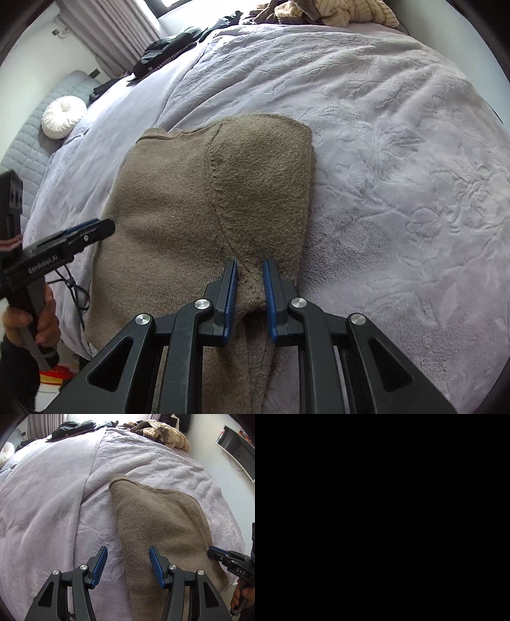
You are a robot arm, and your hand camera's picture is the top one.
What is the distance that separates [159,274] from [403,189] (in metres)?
0.204

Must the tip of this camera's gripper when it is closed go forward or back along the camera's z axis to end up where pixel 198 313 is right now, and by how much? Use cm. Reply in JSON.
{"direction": "back", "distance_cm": 5.7}

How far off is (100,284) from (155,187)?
0.362 ft

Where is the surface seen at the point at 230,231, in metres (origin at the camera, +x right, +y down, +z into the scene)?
(-0.013, 0.010, 0.130)

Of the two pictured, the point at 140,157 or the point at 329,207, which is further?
the point at 140,157

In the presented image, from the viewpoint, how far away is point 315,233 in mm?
136

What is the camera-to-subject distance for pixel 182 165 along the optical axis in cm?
18.3

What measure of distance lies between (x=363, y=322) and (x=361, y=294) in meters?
0.050

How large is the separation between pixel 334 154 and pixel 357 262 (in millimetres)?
107

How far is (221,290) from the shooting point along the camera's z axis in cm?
8.9

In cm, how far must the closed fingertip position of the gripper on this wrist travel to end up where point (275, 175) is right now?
6.9

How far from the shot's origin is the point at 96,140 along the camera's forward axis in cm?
42.2

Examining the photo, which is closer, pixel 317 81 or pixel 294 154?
pixel 294 154

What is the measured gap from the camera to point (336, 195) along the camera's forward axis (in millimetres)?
146

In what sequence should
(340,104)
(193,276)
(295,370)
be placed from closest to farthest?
(295,370)
(193,276)
(340,104)

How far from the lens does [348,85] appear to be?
8.26 inches

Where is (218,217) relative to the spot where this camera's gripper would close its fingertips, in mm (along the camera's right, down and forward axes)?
(-23, -36, 7)

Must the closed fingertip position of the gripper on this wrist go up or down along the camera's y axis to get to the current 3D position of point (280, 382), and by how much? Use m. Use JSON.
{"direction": "down", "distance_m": 0.068}

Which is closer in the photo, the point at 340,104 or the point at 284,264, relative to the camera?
the point at 284,264

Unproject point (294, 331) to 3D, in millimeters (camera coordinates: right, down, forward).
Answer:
(17, 44, 66)

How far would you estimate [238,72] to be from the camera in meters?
0.298

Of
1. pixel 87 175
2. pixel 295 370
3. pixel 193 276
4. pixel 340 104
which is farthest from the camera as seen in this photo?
pixel 87 175

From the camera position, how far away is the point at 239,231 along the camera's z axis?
0.421 feet

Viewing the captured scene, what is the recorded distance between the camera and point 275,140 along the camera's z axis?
15.3 centimetres

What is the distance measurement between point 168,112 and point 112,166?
0.163 metres

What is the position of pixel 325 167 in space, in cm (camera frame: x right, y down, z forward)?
(6.9, -4.5, 16.6)

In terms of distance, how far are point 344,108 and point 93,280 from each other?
0.343m
